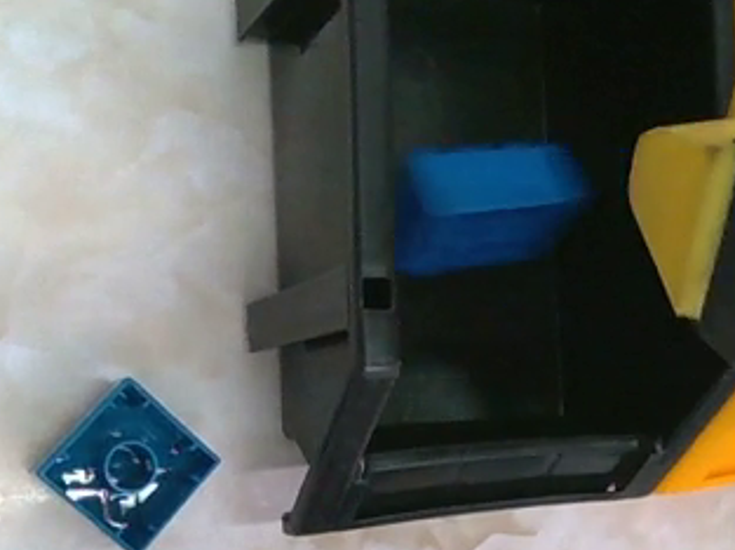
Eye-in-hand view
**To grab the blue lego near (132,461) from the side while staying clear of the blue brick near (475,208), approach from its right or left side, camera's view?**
left

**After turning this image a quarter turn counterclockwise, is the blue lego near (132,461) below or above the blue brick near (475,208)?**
below

